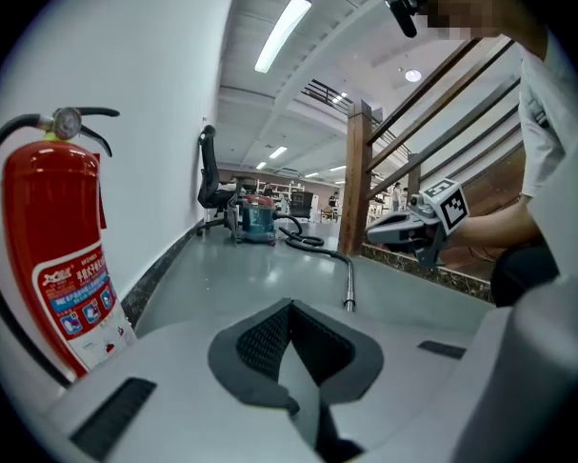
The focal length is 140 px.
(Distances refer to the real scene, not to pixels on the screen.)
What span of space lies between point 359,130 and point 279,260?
1.18m

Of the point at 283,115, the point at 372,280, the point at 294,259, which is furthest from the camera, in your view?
the point at 283,115

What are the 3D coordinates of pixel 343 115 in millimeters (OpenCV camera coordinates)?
(1402, -3018, 2995)

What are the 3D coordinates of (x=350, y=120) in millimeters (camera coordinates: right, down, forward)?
(519, -938, 974)

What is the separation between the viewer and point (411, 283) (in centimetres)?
66.6

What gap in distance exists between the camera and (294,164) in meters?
5.92

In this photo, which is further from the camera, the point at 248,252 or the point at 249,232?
the point at 249,232

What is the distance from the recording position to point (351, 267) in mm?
839

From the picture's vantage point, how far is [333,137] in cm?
391.3

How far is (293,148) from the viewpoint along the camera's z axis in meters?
4.83

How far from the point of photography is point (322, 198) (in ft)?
20.75

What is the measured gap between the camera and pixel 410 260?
30.73 inches

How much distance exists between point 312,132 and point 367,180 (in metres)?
3.79

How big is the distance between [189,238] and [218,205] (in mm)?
442

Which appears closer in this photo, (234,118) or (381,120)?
(234,118)

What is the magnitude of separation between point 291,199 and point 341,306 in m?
3.01

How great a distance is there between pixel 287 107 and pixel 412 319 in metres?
3.62

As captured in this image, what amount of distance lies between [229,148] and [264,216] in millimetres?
5340

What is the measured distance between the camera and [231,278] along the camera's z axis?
65.1 cm

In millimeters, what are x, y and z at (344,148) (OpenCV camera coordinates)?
(1924, -2924, 4419)

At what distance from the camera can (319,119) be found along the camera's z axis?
2.81 meters

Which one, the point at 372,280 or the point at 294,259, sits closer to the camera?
the point at 372,280

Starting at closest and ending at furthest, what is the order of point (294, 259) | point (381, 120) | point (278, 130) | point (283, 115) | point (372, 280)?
point (372, 280)
point (294, 259)
point (283, 115)
point (278, 130)
point (381, 120)
